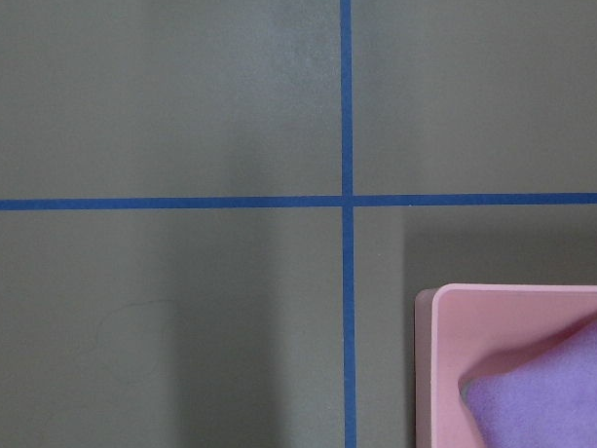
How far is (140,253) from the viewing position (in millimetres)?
417

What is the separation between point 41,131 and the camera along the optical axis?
0.431m

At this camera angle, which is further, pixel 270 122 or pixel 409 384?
pixel 270 122

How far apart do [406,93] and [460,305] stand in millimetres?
199

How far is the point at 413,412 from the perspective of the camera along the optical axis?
39.4cm

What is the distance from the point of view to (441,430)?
389 millimetres

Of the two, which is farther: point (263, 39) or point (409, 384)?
point (263, 39)

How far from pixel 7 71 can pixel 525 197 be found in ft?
1.660

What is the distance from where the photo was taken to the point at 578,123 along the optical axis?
409 millimetres

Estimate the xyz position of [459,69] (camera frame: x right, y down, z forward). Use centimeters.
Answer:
(15.0, -14.4, 41.9)

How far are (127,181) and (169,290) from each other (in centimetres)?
11.0

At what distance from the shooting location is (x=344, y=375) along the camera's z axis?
399 mm

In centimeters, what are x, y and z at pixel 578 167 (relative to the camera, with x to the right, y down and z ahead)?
(25.4, -5.2, 40.6)

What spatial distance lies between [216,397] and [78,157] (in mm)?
258

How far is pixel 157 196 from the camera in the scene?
0.421 meters

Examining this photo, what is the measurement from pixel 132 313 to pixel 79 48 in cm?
26.1

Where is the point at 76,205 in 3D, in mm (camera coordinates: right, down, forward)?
(-208, -17, 423)

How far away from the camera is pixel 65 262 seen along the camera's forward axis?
419 mm

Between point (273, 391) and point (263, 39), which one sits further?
point (263, 39)

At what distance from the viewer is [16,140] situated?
43.2cm

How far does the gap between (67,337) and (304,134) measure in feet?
0.938
